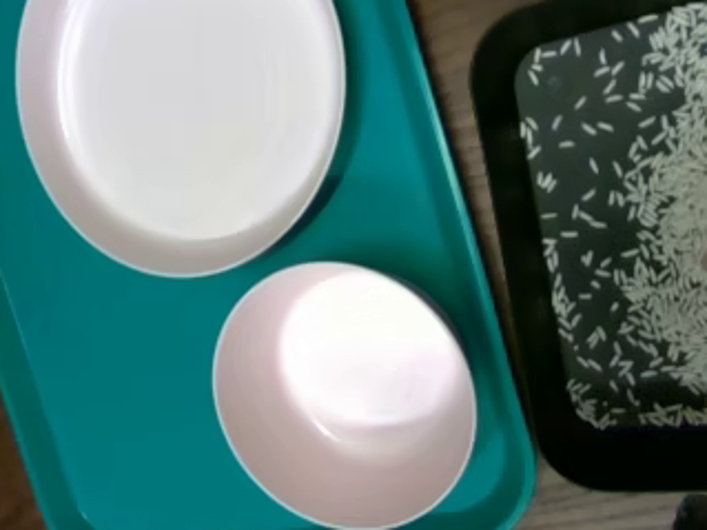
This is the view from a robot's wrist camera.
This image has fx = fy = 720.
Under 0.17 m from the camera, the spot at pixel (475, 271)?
nope
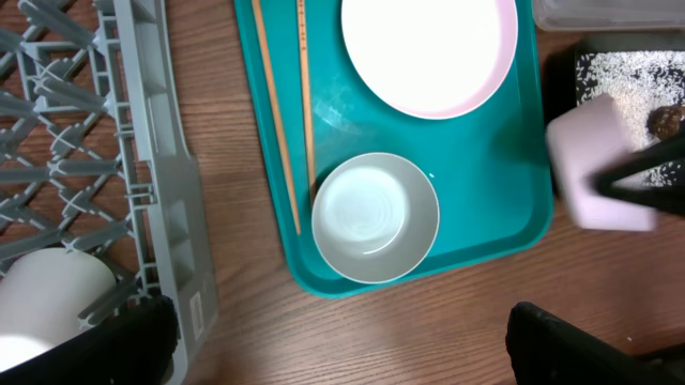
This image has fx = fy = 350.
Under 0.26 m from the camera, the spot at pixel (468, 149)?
nope
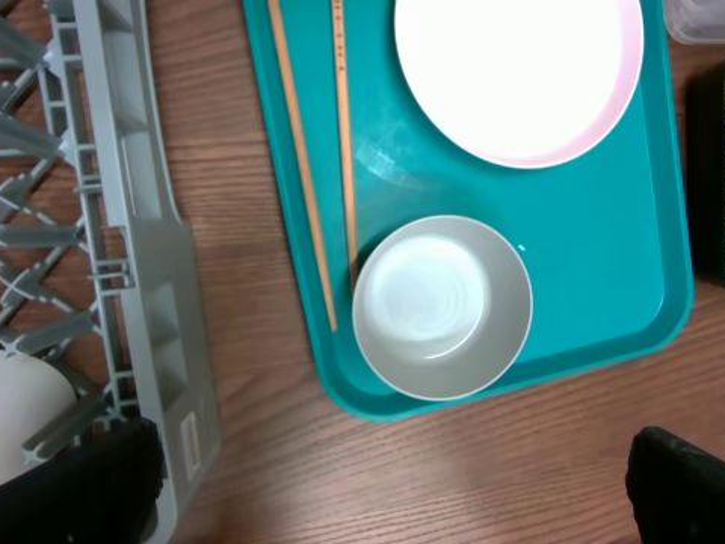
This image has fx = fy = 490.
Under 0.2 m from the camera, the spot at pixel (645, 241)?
nope
